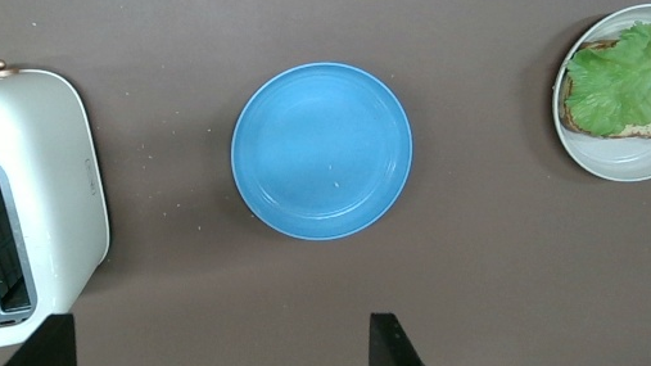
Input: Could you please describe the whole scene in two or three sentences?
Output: The view looks down on a brownish-grey surface with an empty-looking plate in the middle and a few crumbs scattered about. A white appliance that looks like a toaster is partly visible on the left, and a plate holding bread topped with a green leaf is partly visible at the upper right. Two dark gripper fingers show at the bottom edge.
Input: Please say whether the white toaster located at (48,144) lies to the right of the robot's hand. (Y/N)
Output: N
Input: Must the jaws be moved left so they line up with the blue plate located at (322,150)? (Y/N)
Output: N
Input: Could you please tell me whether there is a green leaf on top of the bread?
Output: Yes, a green leaf is lying on the bread.
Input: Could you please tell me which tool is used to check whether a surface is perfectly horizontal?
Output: A spirit level
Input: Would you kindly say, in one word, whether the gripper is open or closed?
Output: Open
